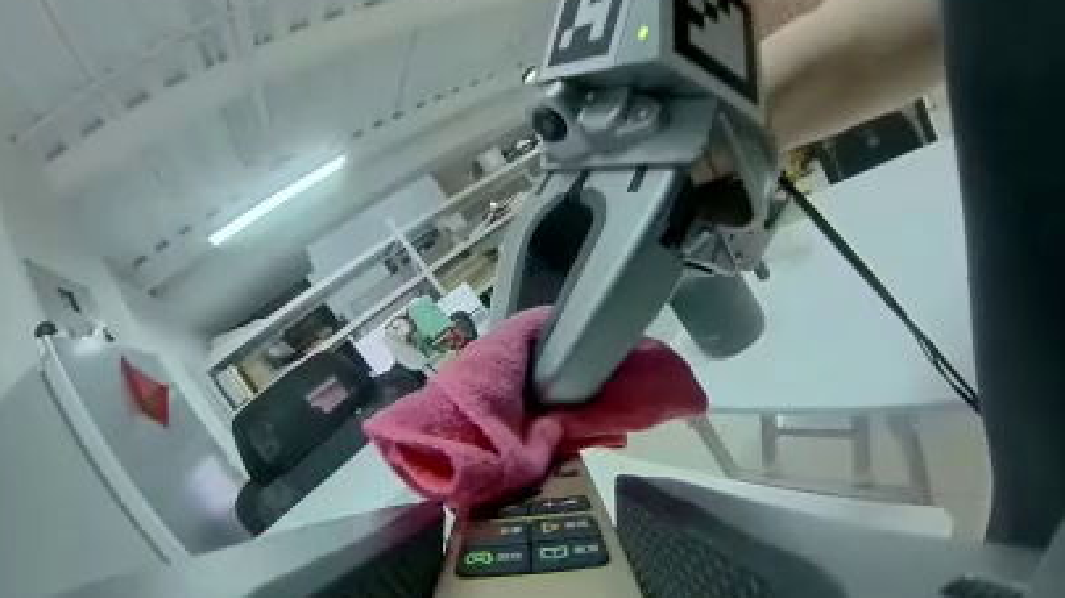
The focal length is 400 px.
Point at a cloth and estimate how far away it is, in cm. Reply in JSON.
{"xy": [465, 441], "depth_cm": 11.8}
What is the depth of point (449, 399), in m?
0.122
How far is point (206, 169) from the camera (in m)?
2.206
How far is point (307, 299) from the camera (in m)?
2.860
